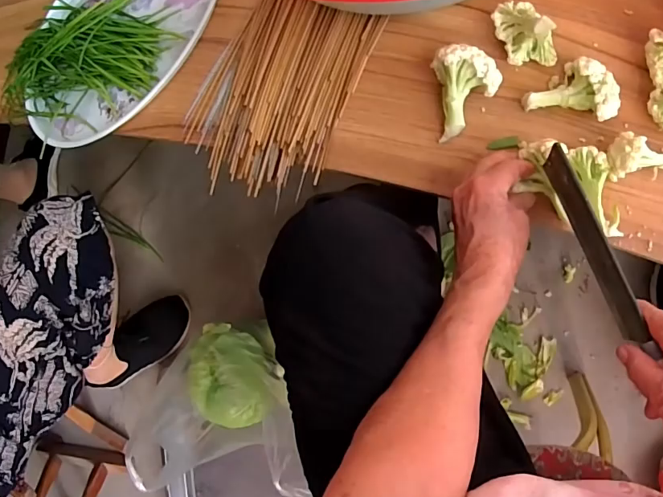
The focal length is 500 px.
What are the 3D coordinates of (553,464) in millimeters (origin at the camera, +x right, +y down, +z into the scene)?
(212, 214, 418)

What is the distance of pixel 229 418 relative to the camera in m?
0.683

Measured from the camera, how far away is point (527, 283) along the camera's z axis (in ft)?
2.317

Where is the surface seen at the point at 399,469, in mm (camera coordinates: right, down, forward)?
(36, 132, 274)

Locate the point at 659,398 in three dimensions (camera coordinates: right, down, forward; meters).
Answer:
(0.219, 0.099, 0.268)

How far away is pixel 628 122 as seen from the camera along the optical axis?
16.12 inches

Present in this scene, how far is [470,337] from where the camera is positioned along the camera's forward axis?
1.081 feet

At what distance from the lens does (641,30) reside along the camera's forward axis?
412 millimetres

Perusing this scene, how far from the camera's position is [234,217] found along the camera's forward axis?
85.2 centimetres

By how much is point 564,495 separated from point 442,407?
0.338 ft

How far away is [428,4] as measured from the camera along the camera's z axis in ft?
1.502

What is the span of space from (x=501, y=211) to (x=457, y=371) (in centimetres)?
12.9

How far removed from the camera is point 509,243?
13.91 inches

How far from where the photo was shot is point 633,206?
0.405 meters
